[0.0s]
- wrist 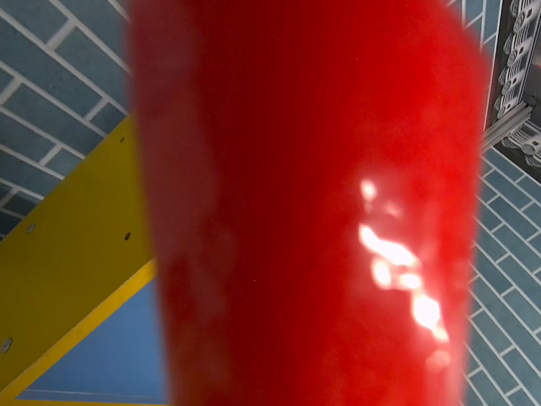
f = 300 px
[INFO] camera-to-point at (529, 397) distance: 500 mm
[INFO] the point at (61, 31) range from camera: 362 mm
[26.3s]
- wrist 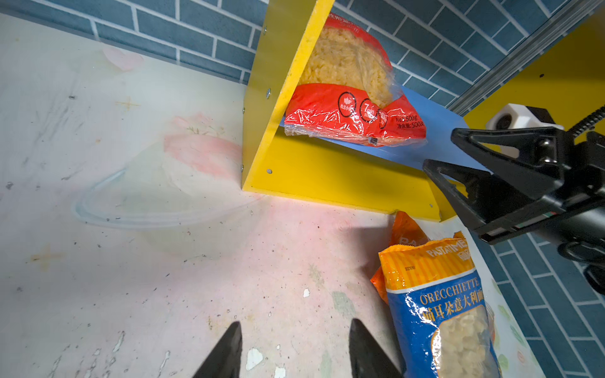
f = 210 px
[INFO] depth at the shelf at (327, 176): 414 mm
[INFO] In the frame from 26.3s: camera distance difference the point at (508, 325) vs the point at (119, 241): 244 mm
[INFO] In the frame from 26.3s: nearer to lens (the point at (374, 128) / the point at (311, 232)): the point at (374, 128)
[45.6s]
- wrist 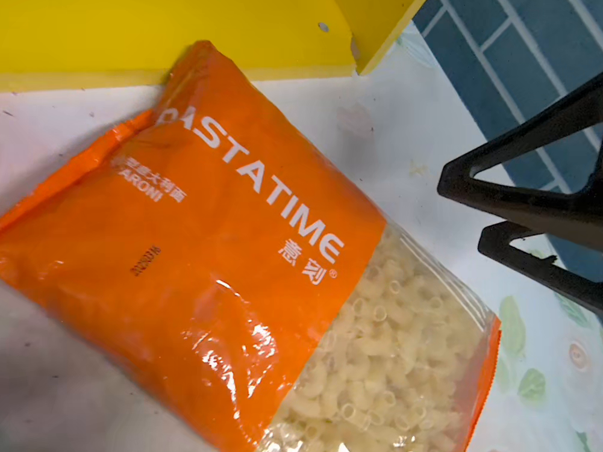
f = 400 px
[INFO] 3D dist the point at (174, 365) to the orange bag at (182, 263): 42 mm
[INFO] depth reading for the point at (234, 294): 180 mm
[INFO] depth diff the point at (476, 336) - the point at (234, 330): 95 mm
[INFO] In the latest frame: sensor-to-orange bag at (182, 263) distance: 175 mm
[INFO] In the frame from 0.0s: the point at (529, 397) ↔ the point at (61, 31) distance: 907 mm
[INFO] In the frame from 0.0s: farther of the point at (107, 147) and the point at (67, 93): the point at (67, 93)
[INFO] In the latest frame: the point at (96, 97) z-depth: 248 mm
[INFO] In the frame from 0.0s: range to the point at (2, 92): 379 mm
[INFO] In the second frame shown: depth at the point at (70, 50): 316 mm
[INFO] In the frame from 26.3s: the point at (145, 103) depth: 331 mm
